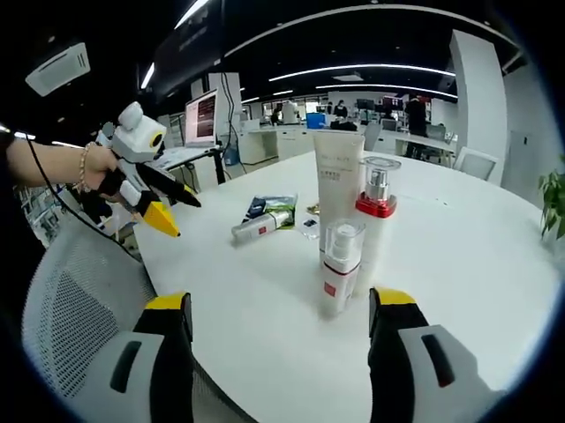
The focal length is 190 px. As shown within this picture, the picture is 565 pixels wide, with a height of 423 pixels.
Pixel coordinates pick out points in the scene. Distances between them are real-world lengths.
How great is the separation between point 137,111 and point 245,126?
12.394ft

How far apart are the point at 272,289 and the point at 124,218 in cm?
164.0

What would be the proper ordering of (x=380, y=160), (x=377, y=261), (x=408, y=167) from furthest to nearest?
(x=408, y=167)
(x=377, y=261)
(x=380, y=160)

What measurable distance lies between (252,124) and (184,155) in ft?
10.820

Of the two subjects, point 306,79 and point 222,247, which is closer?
point 222,247

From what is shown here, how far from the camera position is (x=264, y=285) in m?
0.249

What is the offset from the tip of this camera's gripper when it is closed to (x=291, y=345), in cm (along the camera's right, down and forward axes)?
(0.1, 9.1, 3.8)

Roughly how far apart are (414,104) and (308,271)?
4.348 metres

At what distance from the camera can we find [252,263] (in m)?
0.291

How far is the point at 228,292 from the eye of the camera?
0.794 ft

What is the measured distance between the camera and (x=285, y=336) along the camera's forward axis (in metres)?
0.177

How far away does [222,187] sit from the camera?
25.43 inches

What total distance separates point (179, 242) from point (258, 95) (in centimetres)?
591.1

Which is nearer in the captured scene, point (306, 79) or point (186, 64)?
point (186, 64)

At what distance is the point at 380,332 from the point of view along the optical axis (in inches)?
2.63

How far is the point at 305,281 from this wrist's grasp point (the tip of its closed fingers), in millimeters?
131

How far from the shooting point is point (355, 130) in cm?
229.0

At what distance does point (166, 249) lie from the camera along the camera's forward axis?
33.9 centimetres

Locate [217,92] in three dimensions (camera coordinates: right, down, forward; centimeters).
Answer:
(-24.3, -46.5, 58.6)

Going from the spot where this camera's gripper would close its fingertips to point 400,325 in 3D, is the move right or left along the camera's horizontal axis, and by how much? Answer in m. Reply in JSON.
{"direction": "right", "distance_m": 0.042}

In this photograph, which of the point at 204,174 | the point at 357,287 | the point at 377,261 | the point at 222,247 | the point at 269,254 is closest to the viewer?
the point at 377,261

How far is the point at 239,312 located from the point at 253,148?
12.635ft

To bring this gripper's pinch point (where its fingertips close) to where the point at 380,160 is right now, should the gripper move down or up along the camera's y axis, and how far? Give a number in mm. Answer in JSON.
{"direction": "up", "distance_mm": 105}

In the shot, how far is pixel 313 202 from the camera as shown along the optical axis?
466mm

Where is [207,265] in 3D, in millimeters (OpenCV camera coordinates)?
(-125, 93, 293)

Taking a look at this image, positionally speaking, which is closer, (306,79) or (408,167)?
(408,167)

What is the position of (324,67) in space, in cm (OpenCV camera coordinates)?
(118.4, -387.6, 379.5)
